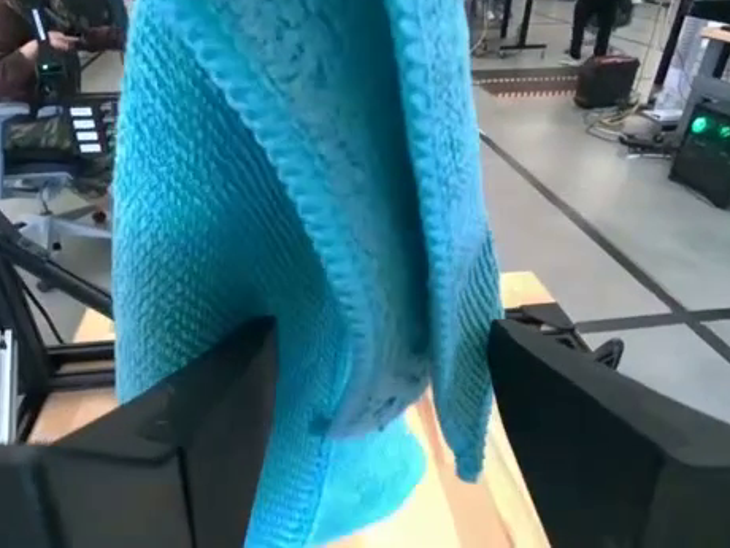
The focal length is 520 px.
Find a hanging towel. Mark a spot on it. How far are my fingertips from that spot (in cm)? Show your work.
Where the fingertips would meet: at (387, 348), depth ≈ 10.9 cm
Hanging towel: at (310, 215), depth ≈ 8.4 cm
Ahead = object depth − fingertip depth = 8.4 − 10.9 = -2.5 cm
Right of the fingertips ≈ -1.5 cm
Down from the fingertips ≈ -2.6 cm
Total distance = √(ahead² + right² + down²) = √((-2.5)² + (-1.5)² + (-2.6)²) = 3.9 cm
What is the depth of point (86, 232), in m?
2.245
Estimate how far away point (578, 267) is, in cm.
236.2
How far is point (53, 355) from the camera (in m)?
0.695
